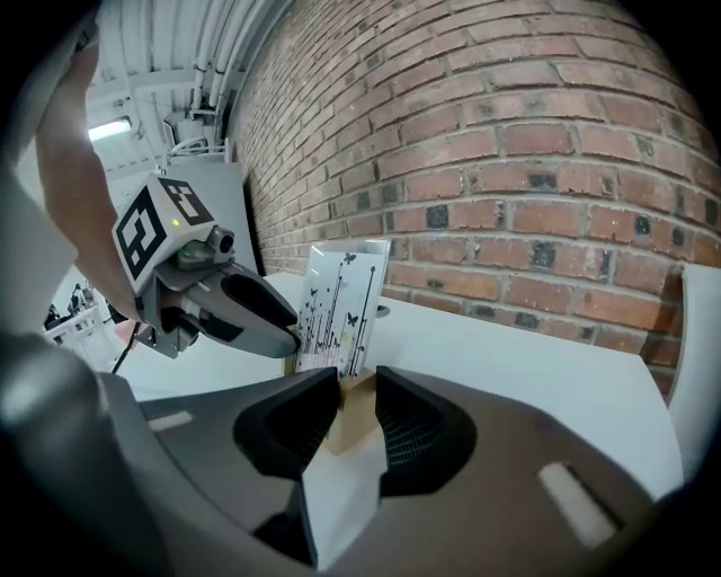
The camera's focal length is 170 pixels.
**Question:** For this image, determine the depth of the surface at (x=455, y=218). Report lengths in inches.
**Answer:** 10.0 in.

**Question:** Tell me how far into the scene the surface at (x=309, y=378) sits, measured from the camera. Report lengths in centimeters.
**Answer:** 8.6 cm.

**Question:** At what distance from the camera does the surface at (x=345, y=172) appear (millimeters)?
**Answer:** 390 mm.

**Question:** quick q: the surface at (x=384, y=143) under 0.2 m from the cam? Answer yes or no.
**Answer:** No.

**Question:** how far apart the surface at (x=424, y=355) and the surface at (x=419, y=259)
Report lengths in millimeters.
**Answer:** 194 mm.

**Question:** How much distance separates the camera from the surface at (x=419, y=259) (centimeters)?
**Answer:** 32.7 cm.

